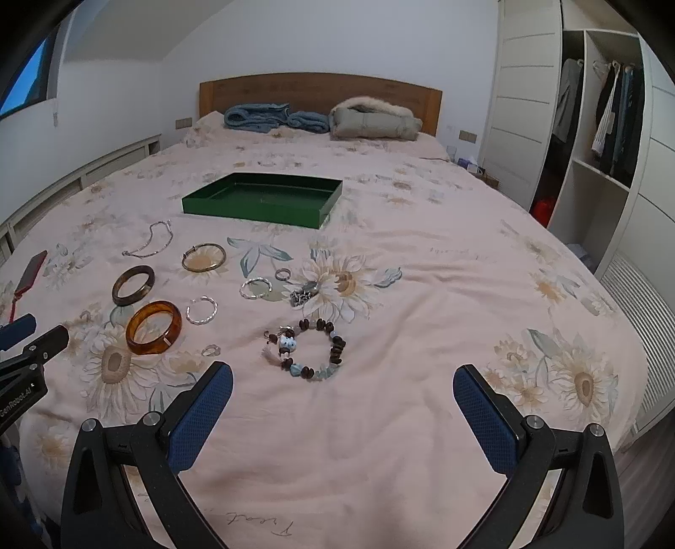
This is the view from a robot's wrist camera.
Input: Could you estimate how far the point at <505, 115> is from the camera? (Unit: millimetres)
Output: approximately 1401 mm
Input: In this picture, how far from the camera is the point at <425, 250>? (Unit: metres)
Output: approximately 0.403 m
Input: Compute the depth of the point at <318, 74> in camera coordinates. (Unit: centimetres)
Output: approximately 139.4 cm
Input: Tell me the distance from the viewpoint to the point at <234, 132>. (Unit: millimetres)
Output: approximately 1286 mm
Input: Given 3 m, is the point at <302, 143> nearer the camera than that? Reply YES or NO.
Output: YES
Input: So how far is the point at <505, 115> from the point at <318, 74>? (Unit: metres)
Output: approximately 1.452 m
